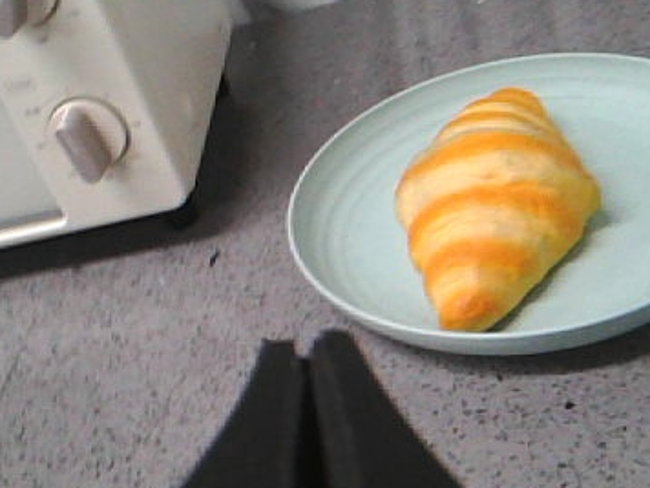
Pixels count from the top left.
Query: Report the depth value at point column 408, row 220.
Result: Around 377 mm
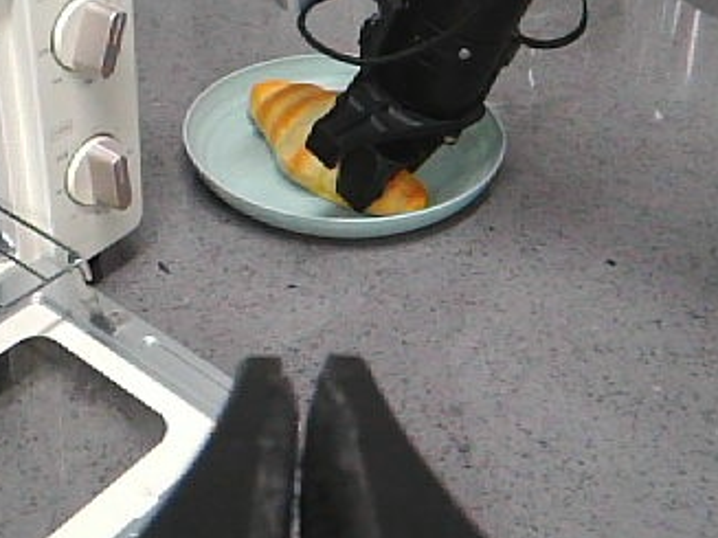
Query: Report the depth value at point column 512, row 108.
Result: Around 738 mm
